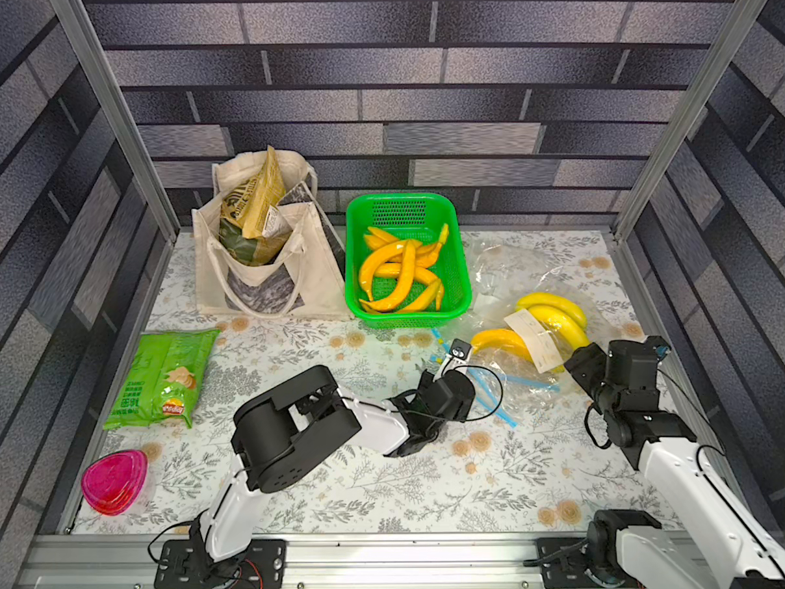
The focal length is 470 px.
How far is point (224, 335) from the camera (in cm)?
103.3
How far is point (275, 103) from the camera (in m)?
1.007
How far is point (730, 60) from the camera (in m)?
0.896
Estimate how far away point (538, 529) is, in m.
0.795
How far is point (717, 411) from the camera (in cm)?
93.1
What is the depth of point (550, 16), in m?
0.878
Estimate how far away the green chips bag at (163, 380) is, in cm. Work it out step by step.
Edge pixels: (127, 369), (199, 390)
Actual span ≈ 14.7 cm
Span in the image = √((199 - 127)² + (390 - 369)²) = 75 px
Distance = focal length × actual span / span in the image = 470 × 14.7 / 75 = 92.1 cm
